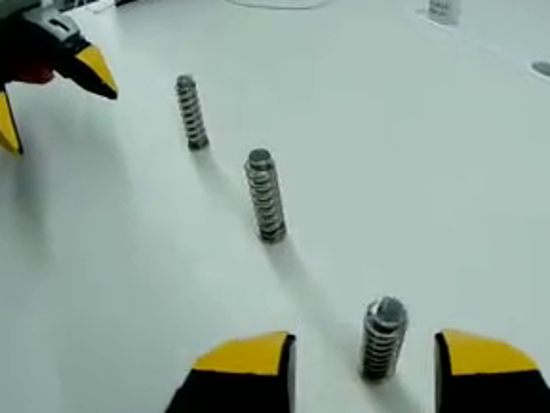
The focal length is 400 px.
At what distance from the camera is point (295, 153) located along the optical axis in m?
0.286

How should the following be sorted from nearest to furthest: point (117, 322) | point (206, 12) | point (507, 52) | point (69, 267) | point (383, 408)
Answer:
point (383, 408) → point (117, 322) → point (69, 267) → point (507, 52) → point (206, 12)

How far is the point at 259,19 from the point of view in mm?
499

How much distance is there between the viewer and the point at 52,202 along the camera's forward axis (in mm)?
273

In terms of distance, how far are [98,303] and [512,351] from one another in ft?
0.665

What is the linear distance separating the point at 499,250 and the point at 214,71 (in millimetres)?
318

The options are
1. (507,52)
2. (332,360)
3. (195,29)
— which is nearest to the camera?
(332,360)

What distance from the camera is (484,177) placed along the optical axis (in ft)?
0.812

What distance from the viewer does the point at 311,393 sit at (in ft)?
0.544

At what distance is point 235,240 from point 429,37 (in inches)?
14.05

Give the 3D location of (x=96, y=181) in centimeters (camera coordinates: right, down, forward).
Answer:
(-13.8, -1.4, 28.6)

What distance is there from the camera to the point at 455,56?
1.264ft

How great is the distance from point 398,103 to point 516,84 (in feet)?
0.453

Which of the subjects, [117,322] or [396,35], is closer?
[117,322]

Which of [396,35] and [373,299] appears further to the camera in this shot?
[396,35]

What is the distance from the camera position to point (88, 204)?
0.268 m

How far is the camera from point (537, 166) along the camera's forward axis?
24.9cm

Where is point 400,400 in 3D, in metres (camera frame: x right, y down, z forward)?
(0.050, 0.087, 0.156)

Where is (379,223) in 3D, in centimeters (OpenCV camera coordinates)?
(6.1, 1.1, 23.1)

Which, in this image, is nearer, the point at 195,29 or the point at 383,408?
the point at 383,408

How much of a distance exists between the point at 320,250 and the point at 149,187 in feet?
0.427

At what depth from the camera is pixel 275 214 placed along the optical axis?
0.218 metres

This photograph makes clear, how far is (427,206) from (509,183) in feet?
0.218
